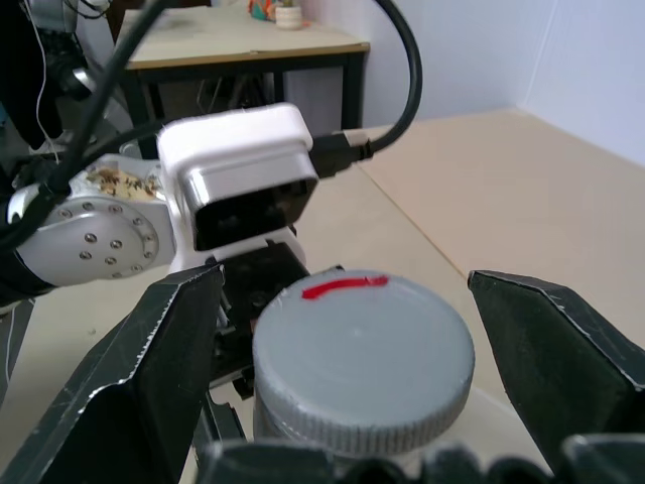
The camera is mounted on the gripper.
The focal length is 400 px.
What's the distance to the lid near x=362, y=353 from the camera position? roughly 82 mm
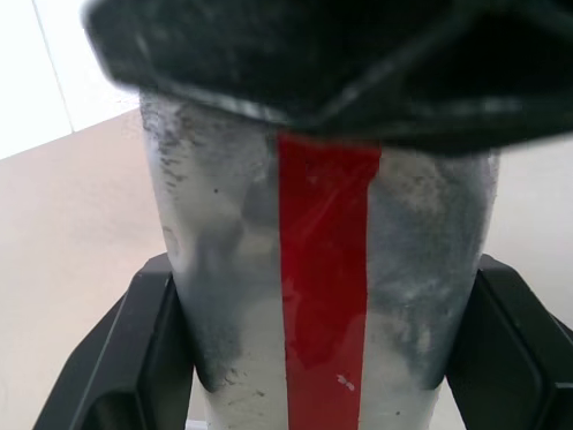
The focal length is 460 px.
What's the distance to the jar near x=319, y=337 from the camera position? roughly 66 mm
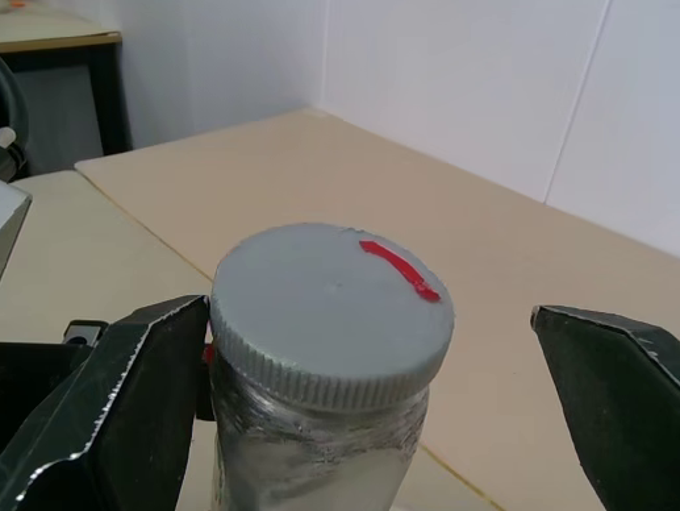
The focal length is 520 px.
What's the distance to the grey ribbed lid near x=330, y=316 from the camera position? roughly 83 mm
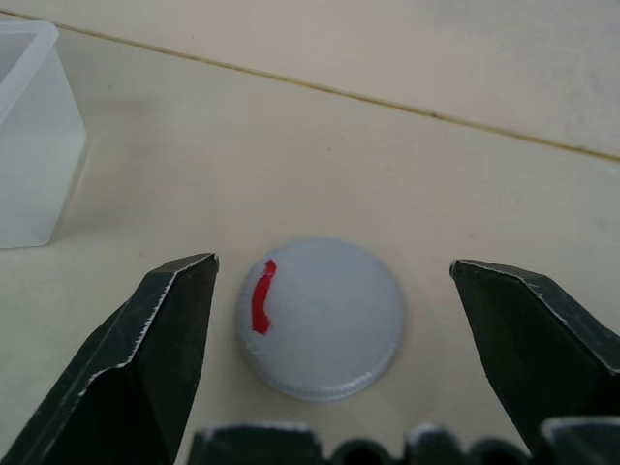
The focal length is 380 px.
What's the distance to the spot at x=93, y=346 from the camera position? roughly 60 mm
